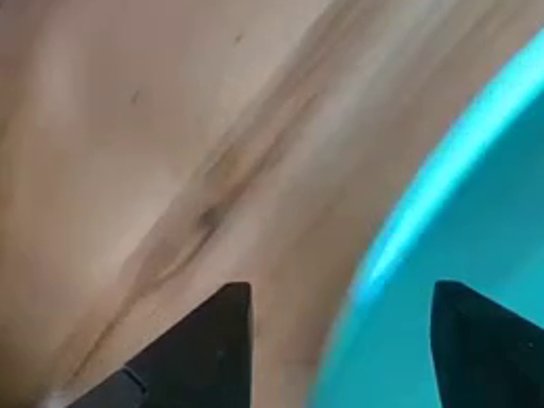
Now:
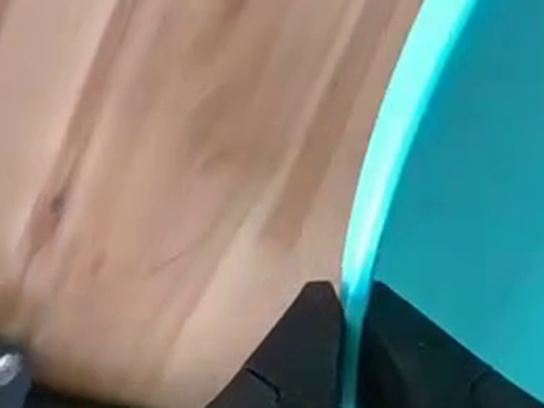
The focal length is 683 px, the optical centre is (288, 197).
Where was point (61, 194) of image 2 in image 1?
[227, 202]
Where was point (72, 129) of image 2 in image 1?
[285, 76]
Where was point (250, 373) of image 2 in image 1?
on the gripper
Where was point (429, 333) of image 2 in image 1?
on the gripper
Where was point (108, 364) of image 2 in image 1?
out of view
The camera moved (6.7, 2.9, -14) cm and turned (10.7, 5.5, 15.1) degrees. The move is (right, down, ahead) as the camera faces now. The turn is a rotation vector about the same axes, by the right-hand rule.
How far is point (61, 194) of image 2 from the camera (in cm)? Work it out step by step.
Same point in image 1: (227, 202)
Lens distortion: small
Corrected for the turn = (227, 202) rotated by (-10.7, -5.5, -15.1) degrees = (179, 356)
Shift in y = 356 - 194 = 162 px
Pixels from centre = 356 - 197 = 159 px
Depth = (focal length * move down - pixels from centre * move ahead) / shift = (683 * 2.9 - 159 * (-14)) / 162 = (1980.7 - (-2226)) / 162 = 4206.7 / 162 = 26.0 cm
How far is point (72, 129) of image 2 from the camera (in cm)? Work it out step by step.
Same point in image 1: (285, 76)
Lens distortion: small
Corrected for the turn = (285, 76) rotated by (-10.7, -5.5, -15.1) degrees = (206, 217)
Shift in x = 206 - 72 = 134 px
Pixels from centre = 206 - 288 = -82 px
Depth = (focal length * move right - pixels from centre * move ahead) / shift = (683 * 6.7 - (-82) * (-14)) / 134 = (4576.1 - 1148) / 134 = 3428.1 / 134 = 25.6 cm
